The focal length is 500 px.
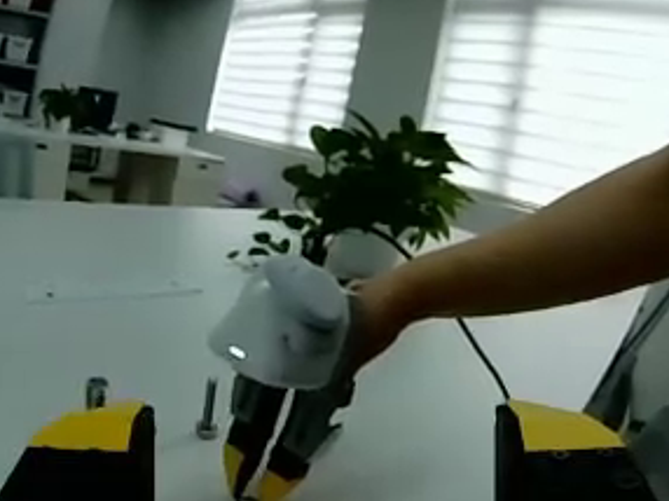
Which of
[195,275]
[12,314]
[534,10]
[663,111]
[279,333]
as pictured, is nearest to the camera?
[279,333]

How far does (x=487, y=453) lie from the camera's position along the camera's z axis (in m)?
0.491

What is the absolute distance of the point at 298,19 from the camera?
12.091ft

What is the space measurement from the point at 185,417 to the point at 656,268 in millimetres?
413

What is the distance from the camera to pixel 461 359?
2.469 ft

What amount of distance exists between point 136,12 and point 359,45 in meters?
3.000

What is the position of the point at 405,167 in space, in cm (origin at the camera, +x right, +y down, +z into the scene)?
(16.3, -18.6, 110.6)

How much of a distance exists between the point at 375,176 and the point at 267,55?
3238 millimetres

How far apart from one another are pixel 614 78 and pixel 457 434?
2.317m

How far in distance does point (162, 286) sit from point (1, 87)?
4.248m

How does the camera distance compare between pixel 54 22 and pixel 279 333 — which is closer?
pixel 279 333

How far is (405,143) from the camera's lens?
3.657 feet

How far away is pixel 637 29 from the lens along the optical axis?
2017mm

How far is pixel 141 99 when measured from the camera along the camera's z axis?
503.8 centimetres

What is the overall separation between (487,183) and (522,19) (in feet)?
3.165

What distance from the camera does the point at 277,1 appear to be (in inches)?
151.47

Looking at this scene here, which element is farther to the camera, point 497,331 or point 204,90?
point 204,90

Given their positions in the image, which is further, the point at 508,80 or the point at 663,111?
the point at 508,80

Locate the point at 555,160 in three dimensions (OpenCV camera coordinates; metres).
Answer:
(1.163, -0.446, 2.389)

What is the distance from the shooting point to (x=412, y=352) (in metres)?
0.750

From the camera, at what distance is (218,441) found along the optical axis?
421 millimetres

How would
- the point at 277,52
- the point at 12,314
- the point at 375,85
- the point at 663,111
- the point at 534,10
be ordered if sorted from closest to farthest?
the point at 12,314 < the point at 663,111 < the point at 534,10 < the point at 375,85 < the point at 277,52

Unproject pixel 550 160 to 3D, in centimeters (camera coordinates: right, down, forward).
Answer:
(114.3, -44.9, 240.7)
